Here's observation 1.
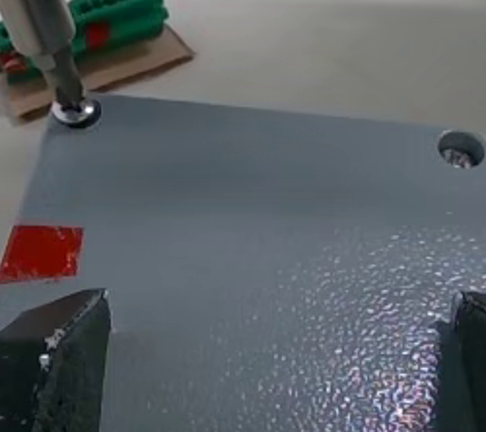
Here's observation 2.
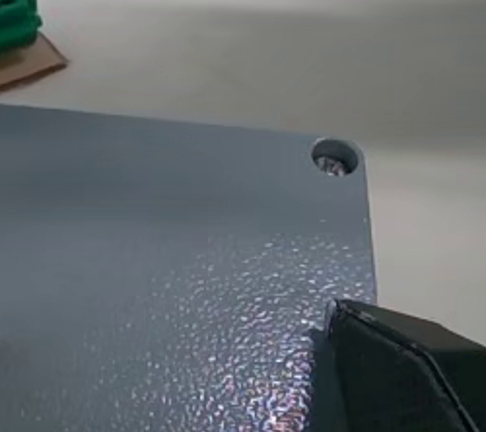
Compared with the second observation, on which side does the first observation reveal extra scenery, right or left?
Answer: Left.
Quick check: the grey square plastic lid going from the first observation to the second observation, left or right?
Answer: Left.
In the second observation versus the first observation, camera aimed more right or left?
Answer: Right.
